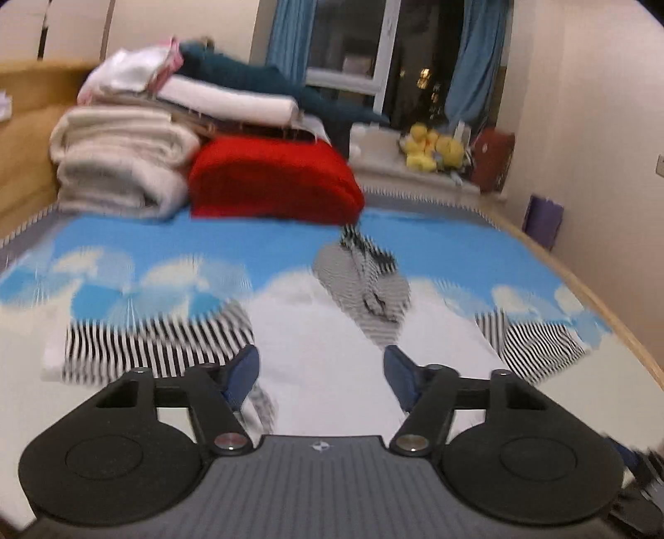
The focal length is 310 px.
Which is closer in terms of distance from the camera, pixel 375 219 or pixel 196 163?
pixel 196 163

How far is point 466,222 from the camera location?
147.9 cm

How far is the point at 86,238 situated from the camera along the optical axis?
0.669 metres

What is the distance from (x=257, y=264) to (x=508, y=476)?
746 mm

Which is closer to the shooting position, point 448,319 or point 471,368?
point 471,368

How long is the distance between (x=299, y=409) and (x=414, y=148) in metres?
1.568

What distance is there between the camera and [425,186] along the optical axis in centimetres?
153.7

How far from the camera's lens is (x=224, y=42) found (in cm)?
107.5

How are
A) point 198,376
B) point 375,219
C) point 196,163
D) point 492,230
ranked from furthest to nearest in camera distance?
point 492,230
point 375,219
point 196,163
point 198,376

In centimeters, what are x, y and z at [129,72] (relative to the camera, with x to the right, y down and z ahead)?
(-66.5, -69.3, 73.0)

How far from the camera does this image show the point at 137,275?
1.988 ft

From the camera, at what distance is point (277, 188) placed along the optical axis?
951 mm

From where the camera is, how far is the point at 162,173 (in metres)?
0.850

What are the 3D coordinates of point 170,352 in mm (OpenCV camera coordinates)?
(-250, 124, 451)

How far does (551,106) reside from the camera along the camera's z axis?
1.274 m

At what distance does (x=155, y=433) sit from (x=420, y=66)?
2.616 meters

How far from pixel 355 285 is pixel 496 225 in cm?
127.5

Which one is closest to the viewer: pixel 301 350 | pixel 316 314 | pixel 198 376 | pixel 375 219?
pixel 198 376

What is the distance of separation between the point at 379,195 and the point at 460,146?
62.5 centimetres

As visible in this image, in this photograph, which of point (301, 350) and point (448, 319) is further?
point (448, 319)

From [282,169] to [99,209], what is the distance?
63.3 centimetres

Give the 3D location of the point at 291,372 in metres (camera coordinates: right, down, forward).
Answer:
(-0.053, 0.154, 0.481)

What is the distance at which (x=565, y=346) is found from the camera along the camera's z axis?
682mm
